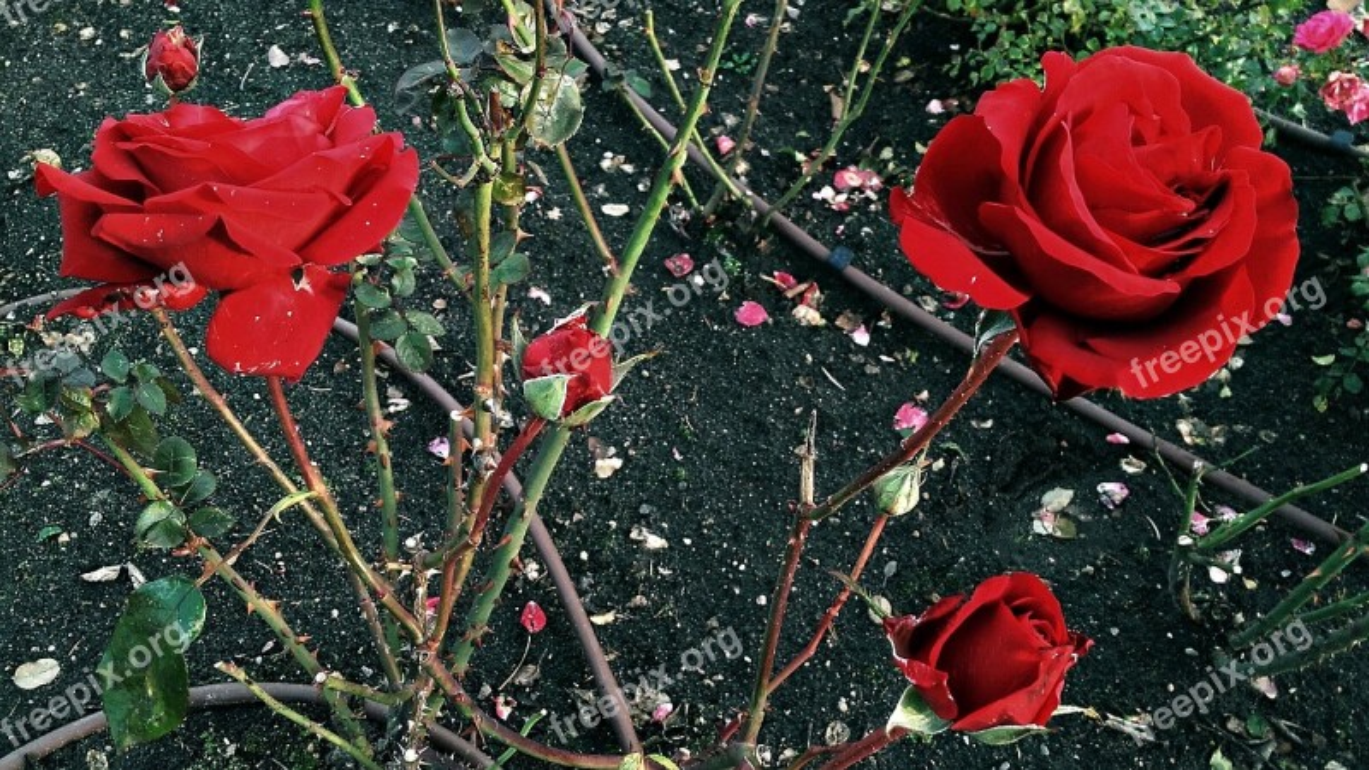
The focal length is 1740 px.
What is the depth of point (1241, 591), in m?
0.977
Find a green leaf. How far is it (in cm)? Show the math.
Position in the image: (151, 661)
Endpoints: (125, 748), (177, 575)
Apparent size = √((177 − 125)² + (748 − 575)²) = 181 px
Physical size ≈ 6.0 cm
Depth = focal length × physical size ÷ apparent size = 1740 × 6.0 ÷ 181 = 57.7 cm
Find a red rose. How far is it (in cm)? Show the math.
Position in the image: (1109, 219)
Endpoints: (918, 175), (1294, 264)
Apparent size = √((1294 − 918)² + (264 − 175)²) = 386 px
Physical size ≈ 10.2 cm
Depth = focal length × physical size ÷ apparent size = 1740 × 10.2 ÷ 386 = 46.0 cm
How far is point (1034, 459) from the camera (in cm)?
103.7
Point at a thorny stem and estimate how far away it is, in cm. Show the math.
Position in the image: (279, 479)
Endpoints: (153, 308), (396, 678)
Apparent size = √((396 − 153)² + (678 − 308)²) = 443 px
Physical size ≈ 14.8 cm
Depth = focal length × physical size ÷ apparent size = 1740 × 14.8 ÷ 443 = 58.1 cm
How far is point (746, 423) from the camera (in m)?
1.037
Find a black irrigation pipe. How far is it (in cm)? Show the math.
Position in the image: (960, 336)
Endpoints: (570, 35), (1344, 534)
Apparent size = √((1344 − 570)² + (534 − 35)²) = 921 px
Physical size ≈ 58.1 cm
Depth = focal length × physical size ÷ apparent size = 1740 × 58.1 ÷ 921 = 109.8 cm
